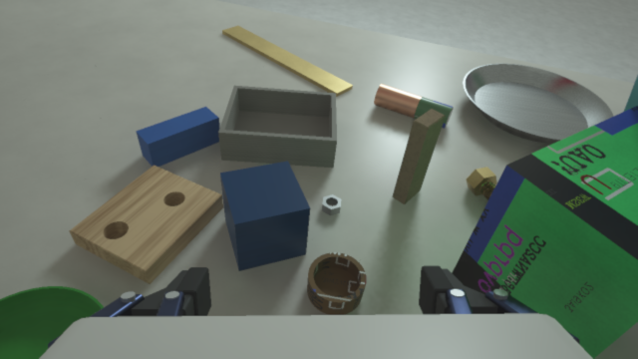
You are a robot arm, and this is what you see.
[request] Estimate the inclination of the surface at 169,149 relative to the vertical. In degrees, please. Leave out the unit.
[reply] 0
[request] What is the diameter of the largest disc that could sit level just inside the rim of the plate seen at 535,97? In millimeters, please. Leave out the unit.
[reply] 136
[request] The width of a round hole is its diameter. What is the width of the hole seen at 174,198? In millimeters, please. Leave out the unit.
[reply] 14
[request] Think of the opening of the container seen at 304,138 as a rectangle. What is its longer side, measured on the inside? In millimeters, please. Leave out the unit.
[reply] 81
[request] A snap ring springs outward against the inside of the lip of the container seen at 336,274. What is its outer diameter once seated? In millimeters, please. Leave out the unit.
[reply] 27
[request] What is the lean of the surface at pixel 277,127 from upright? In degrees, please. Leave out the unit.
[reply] 90
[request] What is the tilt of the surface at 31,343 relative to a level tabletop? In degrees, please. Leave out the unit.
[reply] 0
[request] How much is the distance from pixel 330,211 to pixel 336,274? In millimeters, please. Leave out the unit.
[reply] 51
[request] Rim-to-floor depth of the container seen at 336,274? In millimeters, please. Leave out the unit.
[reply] 11
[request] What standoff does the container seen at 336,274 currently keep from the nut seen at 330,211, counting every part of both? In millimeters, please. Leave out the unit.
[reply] 43
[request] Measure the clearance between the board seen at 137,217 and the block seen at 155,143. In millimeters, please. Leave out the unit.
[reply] 11
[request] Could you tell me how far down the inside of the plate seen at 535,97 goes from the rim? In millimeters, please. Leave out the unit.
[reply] 14
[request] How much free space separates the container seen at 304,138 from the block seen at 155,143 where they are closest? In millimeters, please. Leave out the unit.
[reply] 5
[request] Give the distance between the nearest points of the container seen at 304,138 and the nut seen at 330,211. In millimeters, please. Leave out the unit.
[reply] 37
